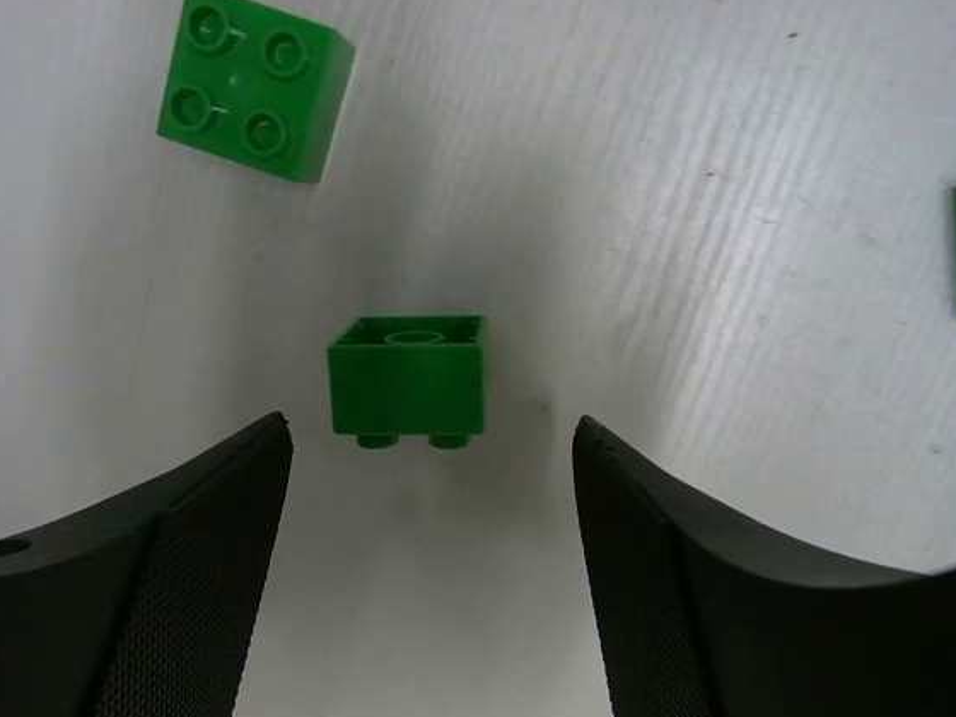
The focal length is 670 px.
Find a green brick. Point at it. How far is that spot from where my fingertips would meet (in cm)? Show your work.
Where the fingertips would meet: pixel (427, 431), depth ≈ 14.9 cm
Green brick: pixel (260, 74), depth ≈ 13.5 cm
Forward = object depth - fingertip depth = 13.5 - 14.9 = -1.4 cm
Right of the fingertips ≈ -3.3 cm
Down from the fingertips ≈ -7.4 cm
Straight-line distance = sqrt(forward^2 + right^2 + down^2) = sqrt((-1.4)^2 + (-3.3)^2 + (-7.4)^2) = 8.2 cm
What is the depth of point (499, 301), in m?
0.161
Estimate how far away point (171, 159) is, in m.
0.158
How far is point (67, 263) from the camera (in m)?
0.166
